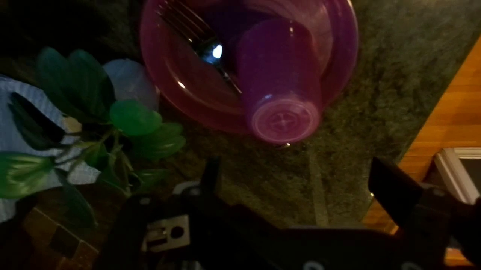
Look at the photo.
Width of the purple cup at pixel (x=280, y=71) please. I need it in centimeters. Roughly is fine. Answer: 6 centimeters
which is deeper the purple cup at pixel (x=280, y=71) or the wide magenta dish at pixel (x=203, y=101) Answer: the wide magenta dish
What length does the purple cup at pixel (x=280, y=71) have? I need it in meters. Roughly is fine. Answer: 0.10 meters
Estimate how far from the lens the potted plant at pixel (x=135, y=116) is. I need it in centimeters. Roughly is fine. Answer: 19 centimeters
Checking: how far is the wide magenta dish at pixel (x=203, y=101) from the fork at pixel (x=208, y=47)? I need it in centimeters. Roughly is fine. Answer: 7 centimeters
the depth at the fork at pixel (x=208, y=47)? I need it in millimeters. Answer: 241 millimeters
